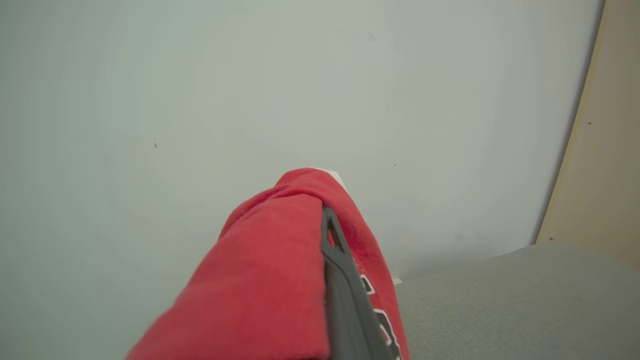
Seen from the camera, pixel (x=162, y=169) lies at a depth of 443 mm.
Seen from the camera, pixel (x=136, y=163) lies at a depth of 425 mm.
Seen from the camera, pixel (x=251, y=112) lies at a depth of 468 mm.
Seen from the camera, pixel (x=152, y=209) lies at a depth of 455 mm.
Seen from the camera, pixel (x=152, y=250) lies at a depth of 475 mm.
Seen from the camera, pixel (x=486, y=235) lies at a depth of 835 mm.
